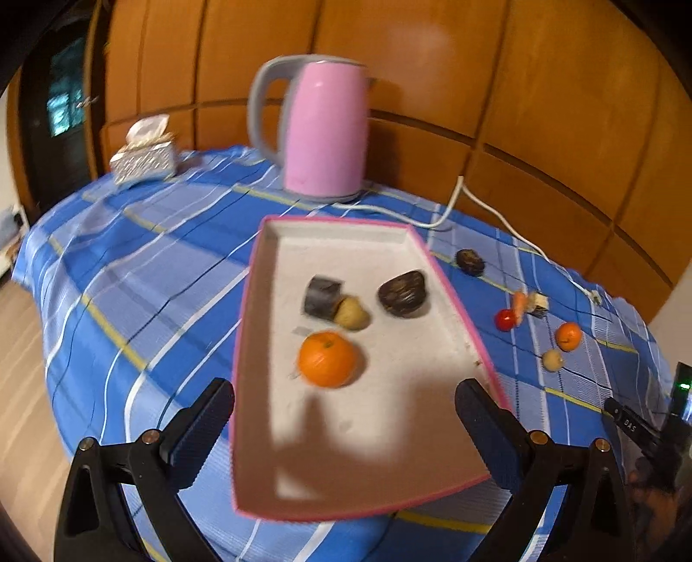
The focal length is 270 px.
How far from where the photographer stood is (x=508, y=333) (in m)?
0.27

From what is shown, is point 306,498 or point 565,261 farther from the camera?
point 565,261

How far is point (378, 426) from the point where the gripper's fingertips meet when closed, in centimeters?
7.1

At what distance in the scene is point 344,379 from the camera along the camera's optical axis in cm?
17.7

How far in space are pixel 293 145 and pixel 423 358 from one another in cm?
34.6

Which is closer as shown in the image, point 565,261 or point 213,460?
point 213,460

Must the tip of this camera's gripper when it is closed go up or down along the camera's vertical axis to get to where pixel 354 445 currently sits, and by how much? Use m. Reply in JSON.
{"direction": "down", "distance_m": 0.061}

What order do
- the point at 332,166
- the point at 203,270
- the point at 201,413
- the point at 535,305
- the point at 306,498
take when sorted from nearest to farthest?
1. the point at 201,413
2. the point at 306,498
3. the point at 203,270
4. the point at 535,305
5. the point at 332,166

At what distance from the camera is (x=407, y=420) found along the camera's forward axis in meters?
0.18

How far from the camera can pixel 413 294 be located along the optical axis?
0.756ft

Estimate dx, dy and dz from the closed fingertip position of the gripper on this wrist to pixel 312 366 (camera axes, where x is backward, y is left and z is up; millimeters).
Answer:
(-40, 21, -8)

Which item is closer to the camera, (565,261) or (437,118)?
(437,118)

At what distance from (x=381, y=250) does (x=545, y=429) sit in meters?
0.28

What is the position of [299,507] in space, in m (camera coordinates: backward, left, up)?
(-0.123, 0.027, -0.124)

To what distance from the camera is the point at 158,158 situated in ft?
1.41

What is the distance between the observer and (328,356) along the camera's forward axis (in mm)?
170

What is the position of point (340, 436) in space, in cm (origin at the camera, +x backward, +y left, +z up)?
(-16.2, 0.3, -9.1)

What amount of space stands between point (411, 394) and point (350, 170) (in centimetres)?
34.5

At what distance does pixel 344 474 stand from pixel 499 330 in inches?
9.31

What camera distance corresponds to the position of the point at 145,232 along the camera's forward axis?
0.31m

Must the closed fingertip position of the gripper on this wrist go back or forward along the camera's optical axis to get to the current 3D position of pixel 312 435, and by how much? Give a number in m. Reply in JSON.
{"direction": "forward", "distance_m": 0.030}

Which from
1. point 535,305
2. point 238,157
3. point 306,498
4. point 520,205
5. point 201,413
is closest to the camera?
point 201,413

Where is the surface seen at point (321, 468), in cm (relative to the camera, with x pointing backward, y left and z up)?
(-14.5, 1.4, -10.6)

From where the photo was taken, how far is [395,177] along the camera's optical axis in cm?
52.1

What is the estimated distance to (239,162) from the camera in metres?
0.54

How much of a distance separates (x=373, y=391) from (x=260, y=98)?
40.2cm

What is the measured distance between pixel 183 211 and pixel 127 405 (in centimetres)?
32.7
